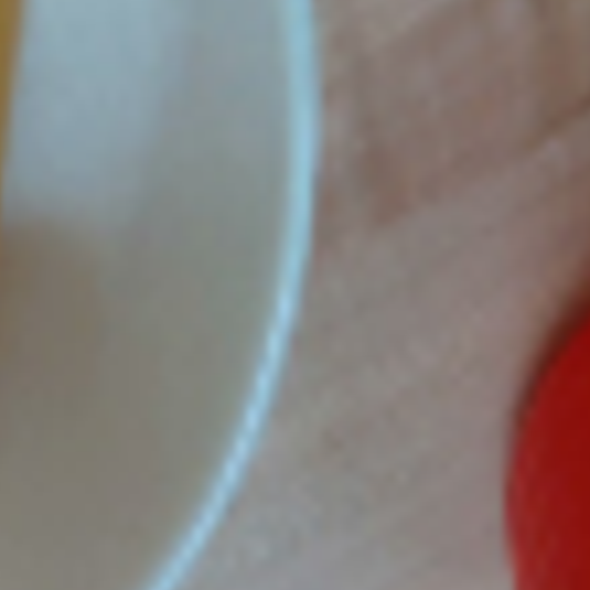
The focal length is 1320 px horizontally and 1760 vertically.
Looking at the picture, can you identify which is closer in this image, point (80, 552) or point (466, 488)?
point (80, 552)

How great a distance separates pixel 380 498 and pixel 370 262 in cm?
3.5

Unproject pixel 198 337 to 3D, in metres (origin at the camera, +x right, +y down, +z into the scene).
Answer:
(-0.012, 0.004, 0.160)

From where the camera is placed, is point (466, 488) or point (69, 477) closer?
point (69, 477)

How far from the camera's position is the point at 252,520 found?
20.8cm

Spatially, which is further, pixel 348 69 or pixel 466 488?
pixel 466 488

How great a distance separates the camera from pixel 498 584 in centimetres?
22.3

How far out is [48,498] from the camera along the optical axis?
6.65 inches

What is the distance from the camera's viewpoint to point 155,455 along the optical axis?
0.537ft

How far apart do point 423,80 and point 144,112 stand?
0.125 ft

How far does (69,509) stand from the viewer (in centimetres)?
16.8

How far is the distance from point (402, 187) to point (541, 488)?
0.130 feet

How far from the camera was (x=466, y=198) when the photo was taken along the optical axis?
0.186 m

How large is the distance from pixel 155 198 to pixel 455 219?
0.047 meters

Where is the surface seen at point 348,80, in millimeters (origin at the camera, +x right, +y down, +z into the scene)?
(7, -21, 174)

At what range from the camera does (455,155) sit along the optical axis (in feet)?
0.599

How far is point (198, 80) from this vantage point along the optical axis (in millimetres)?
156

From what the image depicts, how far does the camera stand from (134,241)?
0.165 m

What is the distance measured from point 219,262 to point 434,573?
79mm

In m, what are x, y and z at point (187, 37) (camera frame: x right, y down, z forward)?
(-0.013, -0.023, 0.155)
